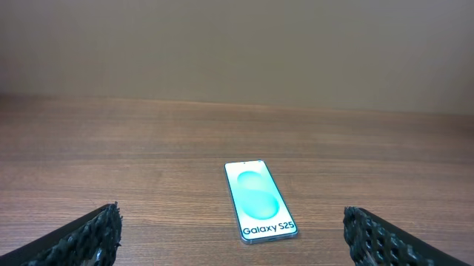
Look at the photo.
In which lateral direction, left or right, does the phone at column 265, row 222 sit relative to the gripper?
right

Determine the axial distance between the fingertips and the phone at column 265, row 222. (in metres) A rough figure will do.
0.14 m

